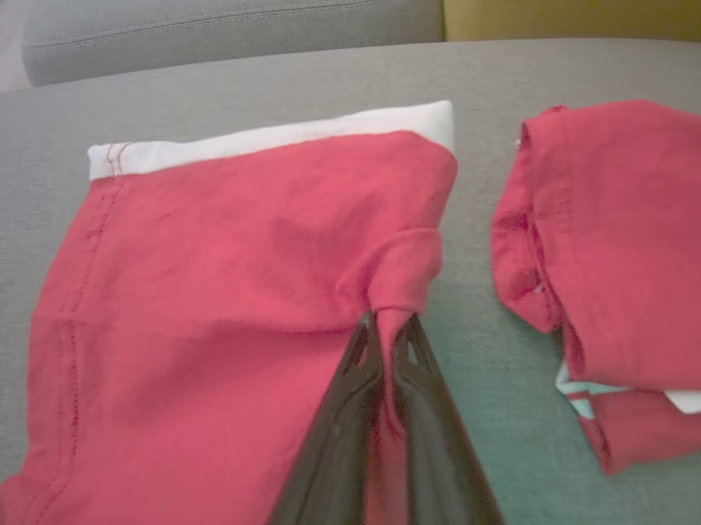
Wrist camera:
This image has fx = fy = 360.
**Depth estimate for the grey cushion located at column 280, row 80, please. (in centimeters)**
Approx. 29.6 cm

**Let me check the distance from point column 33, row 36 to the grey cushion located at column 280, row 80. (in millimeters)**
Approx. 444 mm

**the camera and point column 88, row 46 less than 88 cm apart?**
Yes

